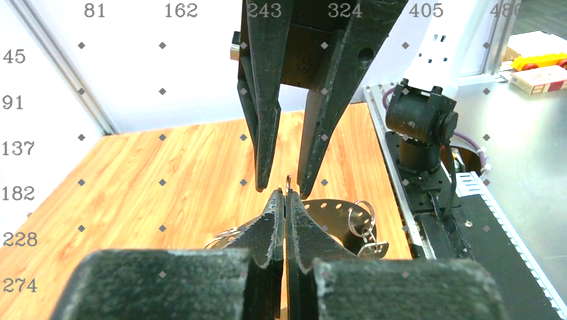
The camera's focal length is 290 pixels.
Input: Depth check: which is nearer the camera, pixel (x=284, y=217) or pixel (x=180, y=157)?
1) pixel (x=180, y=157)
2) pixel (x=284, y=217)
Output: 2)
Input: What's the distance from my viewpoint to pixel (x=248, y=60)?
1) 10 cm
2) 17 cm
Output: 2)
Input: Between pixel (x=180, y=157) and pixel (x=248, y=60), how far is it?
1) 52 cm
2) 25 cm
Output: 1)
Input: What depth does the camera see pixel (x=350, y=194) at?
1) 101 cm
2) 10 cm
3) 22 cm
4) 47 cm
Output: 4)
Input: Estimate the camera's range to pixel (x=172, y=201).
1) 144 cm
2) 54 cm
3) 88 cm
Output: 2)
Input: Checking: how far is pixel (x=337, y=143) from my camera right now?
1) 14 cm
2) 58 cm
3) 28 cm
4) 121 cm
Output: 2)
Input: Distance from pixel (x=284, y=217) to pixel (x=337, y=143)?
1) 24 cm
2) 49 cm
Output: 2)
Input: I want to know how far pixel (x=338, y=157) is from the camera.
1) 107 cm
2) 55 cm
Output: 2)
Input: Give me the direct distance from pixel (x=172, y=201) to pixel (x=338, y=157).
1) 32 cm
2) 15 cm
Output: 1)
